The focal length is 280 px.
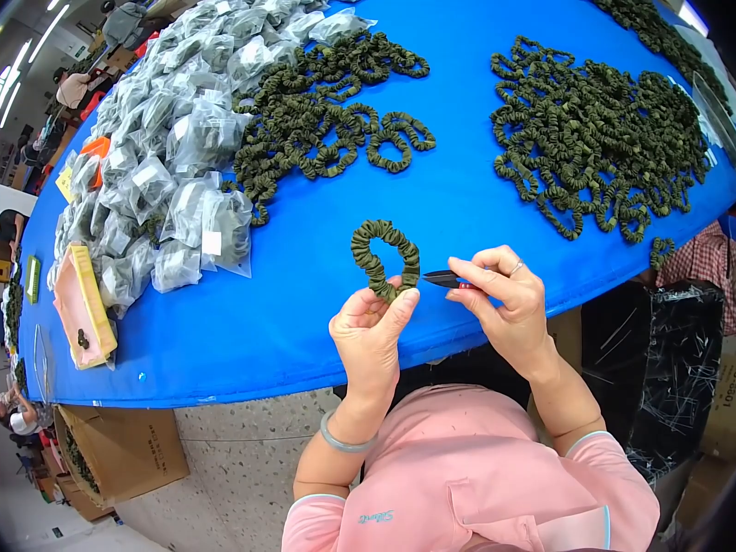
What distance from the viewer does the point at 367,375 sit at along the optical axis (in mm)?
243

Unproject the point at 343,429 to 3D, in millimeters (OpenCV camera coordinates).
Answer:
(-24, 163, 268)

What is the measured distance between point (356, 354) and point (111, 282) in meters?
0.51

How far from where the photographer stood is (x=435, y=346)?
13.36 inches

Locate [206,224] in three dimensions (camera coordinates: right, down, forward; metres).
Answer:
(-0.242, -0.079, 0.372)

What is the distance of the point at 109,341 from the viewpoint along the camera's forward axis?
1.234 feet

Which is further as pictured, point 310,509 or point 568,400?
point 568,400

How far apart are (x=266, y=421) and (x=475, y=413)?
3.703 ft

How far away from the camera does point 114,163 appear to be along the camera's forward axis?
1.199ft

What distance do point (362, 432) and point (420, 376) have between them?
0.25 meters

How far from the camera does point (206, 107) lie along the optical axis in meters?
0.34

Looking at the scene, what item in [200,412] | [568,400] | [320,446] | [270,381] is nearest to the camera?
[568,400]

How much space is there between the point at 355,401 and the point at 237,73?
23.21 inches

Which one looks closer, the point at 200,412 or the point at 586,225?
the point at 586,225

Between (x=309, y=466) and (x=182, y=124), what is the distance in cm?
58.9

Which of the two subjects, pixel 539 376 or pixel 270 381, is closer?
pixel 539 376

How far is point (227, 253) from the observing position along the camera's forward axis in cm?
37.0

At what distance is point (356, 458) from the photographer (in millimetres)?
307

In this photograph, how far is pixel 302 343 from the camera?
364 mm

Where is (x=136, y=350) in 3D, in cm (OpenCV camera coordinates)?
(-49.0, 15.8, 43.6)

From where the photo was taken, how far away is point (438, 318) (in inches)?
13.48

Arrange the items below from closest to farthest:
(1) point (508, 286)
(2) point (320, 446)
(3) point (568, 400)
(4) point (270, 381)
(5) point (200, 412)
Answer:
(1) point (508, 286), (3) point (568, 400), (2) point (320, 446), (4) point (270, 381), (5) point (200, 412)

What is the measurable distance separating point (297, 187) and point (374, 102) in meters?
0.19
